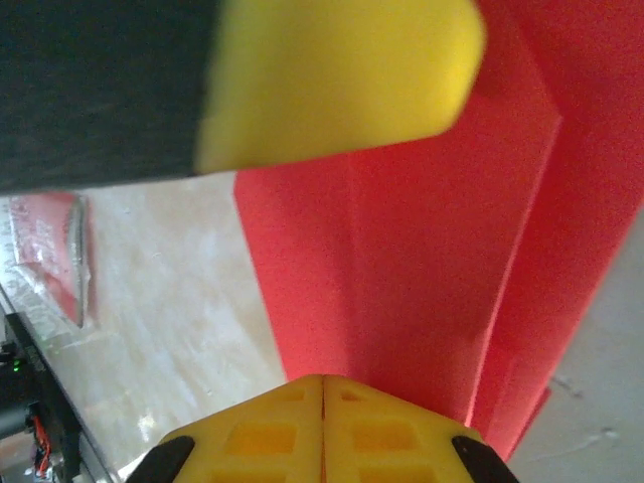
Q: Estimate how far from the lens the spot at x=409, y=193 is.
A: Looks like 8.3 centimeters.
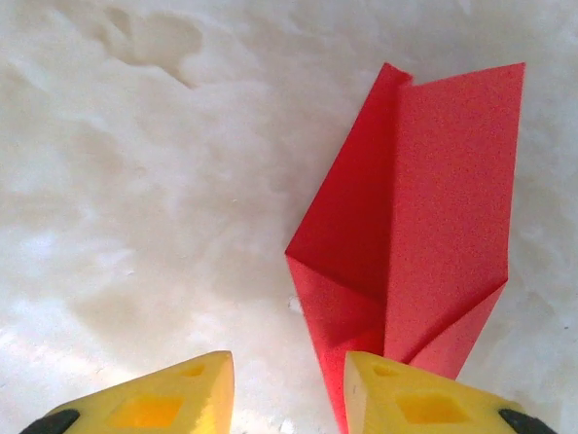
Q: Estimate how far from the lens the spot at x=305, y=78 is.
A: Looks like 17.1 centimeters.
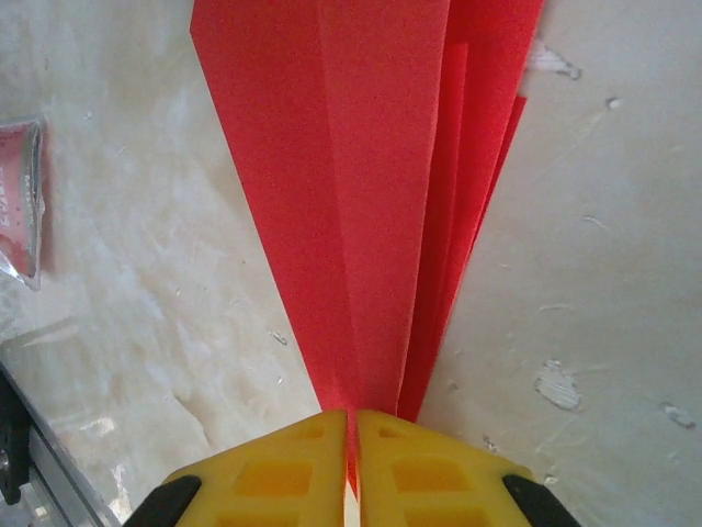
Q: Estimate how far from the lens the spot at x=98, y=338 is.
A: Looks like 19.3 centimeters.
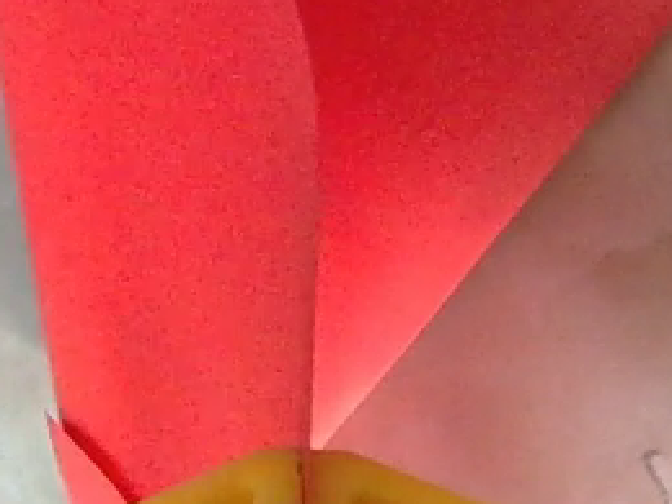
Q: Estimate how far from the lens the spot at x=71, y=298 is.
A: Looks like 15.6 centimeters.
